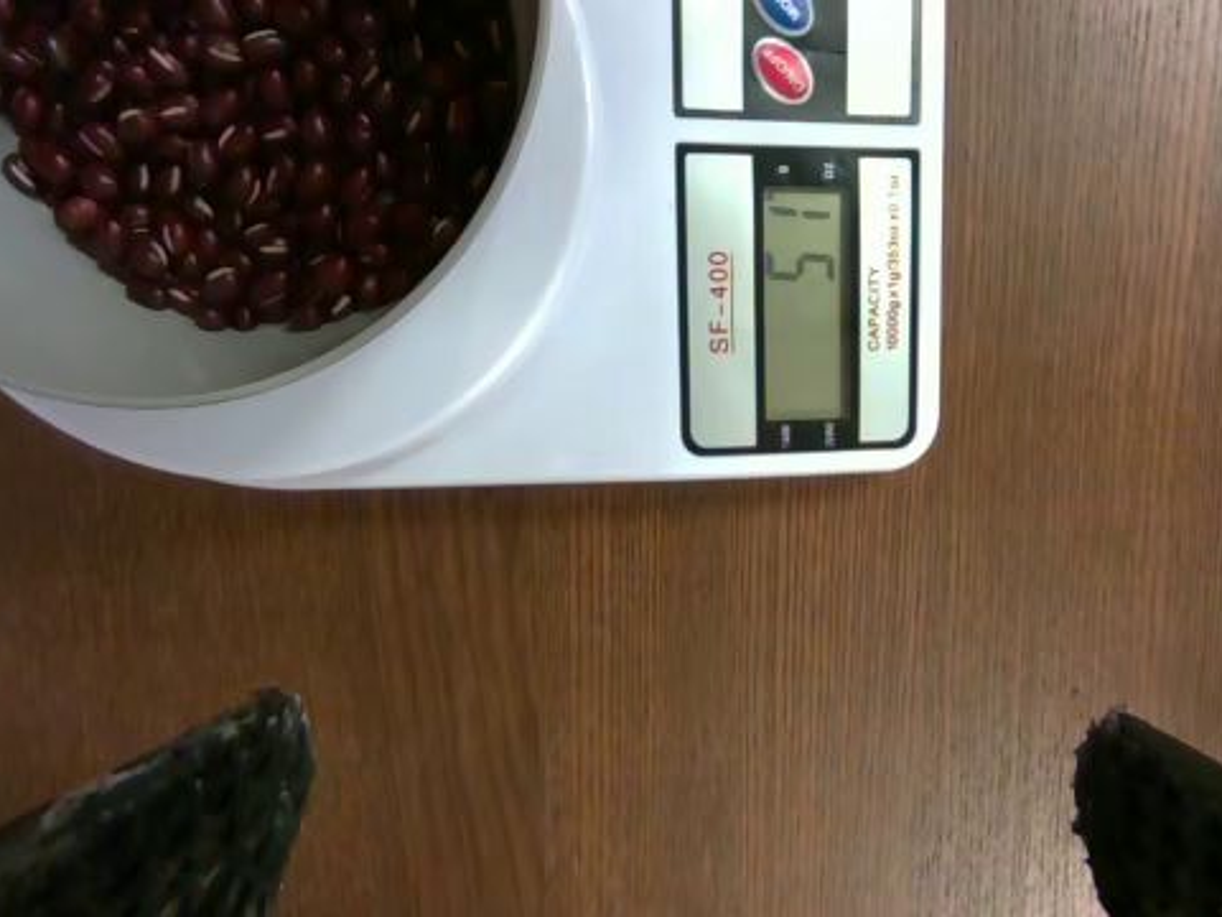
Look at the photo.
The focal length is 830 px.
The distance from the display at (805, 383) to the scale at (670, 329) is 34 millimetres.
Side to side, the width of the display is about 18 millimetres.
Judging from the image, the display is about 52 millimetres long.
